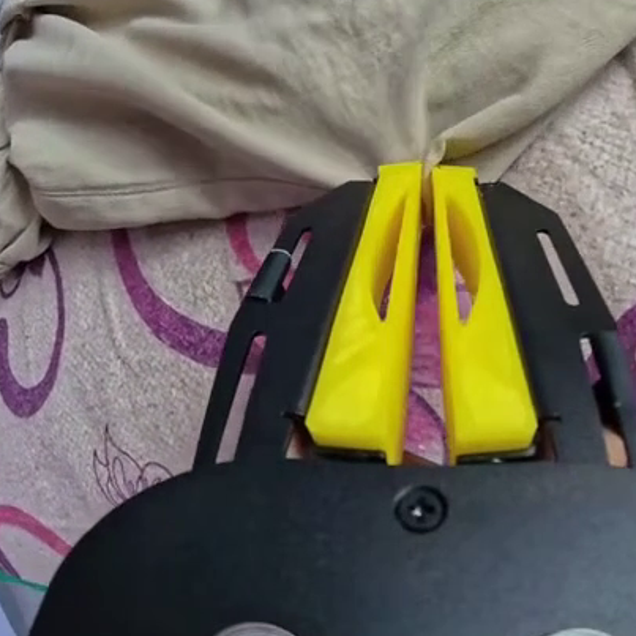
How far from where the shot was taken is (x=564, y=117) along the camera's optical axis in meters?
0.246

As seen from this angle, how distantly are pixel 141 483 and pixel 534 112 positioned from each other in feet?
1.485

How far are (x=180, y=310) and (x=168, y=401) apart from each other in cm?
7.9

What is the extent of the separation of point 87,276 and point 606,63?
519 millimetres

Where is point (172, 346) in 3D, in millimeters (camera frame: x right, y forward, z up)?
(-125, 388, -29)

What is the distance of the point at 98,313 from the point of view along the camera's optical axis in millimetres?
434

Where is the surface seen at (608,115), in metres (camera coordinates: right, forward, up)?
(0.199, 0.237, 0.130)

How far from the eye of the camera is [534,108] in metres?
0.249

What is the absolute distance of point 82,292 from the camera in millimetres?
448

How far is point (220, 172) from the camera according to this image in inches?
13.88

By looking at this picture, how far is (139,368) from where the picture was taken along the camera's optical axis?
404mm

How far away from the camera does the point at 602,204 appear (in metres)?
0.235

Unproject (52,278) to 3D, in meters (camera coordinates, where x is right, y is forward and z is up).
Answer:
(-0.302, 0.474, 0.023)

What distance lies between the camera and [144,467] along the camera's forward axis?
1.319ft

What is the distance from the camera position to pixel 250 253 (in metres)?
0.359
